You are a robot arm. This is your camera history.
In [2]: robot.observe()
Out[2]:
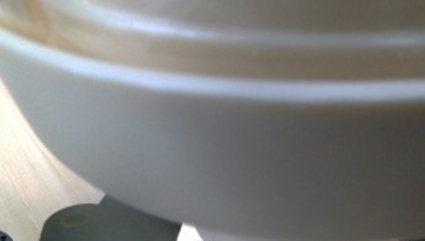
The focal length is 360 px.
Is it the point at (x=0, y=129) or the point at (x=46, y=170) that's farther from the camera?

The point at (x=0, y=129) is the farther one.

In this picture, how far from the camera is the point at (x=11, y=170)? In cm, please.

Its depth is about 29.7cm.

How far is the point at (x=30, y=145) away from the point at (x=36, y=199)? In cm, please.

Best guess: 7.1cm.

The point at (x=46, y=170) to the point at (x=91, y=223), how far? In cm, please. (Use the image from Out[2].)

Looks like 25.2cm.

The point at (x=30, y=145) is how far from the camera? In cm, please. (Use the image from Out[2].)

Roughly 32.3cm.

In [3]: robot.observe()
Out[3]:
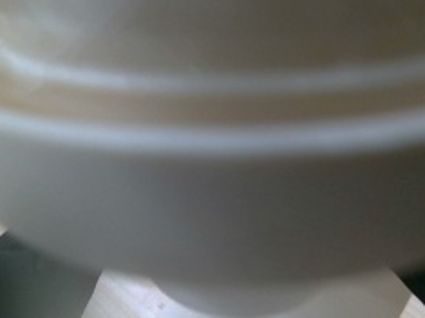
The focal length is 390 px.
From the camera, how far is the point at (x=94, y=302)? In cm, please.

Looks like 22.4cm.

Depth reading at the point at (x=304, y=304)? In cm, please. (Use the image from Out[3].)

Close to 20.4cm.

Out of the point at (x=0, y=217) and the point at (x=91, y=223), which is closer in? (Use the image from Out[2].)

Should be the point at (x=91, y=223).

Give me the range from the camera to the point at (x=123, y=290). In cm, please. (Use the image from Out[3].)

23.0cm.

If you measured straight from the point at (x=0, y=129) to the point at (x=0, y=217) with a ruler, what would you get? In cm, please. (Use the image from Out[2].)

Around 11.5cm, point to point.

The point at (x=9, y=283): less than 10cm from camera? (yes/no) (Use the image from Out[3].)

Yes

